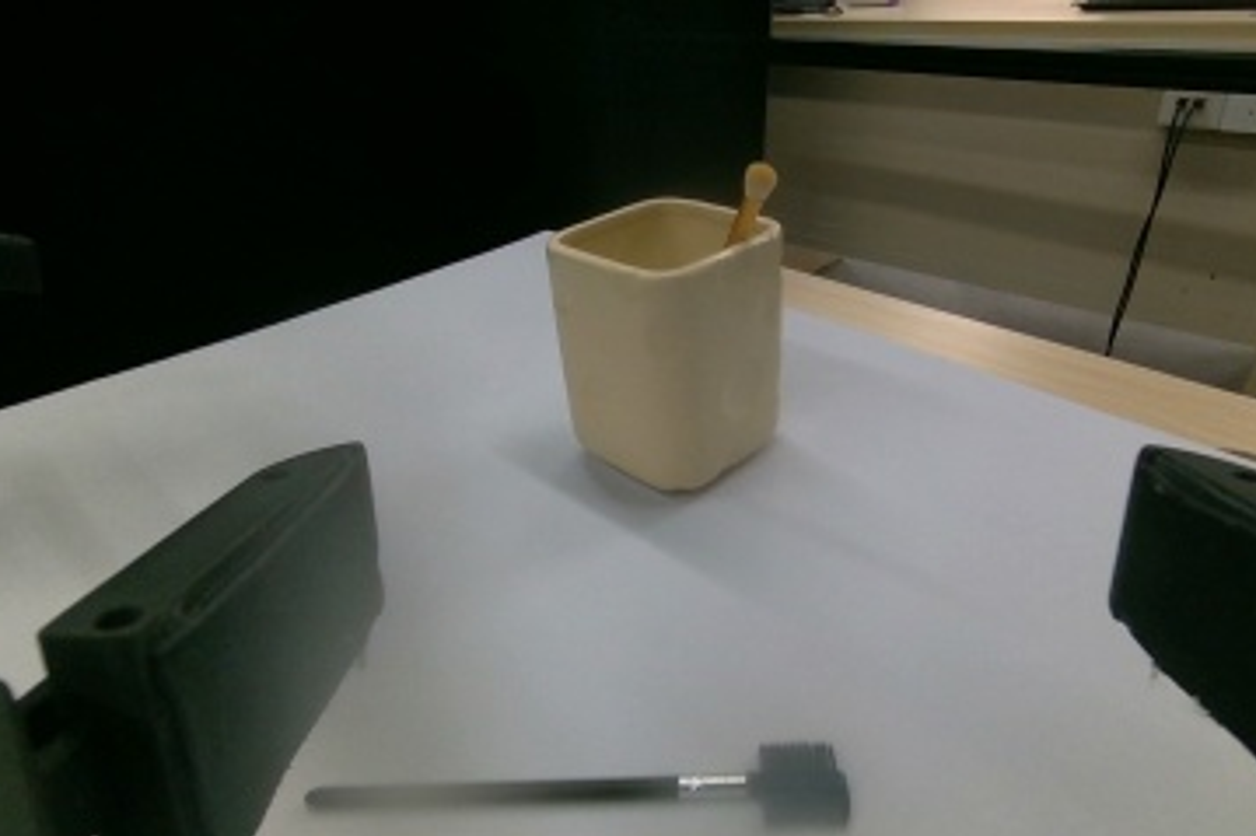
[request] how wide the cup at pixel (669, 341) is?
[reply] 98mm
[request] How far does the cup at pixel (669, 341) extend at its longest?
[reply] 140mm
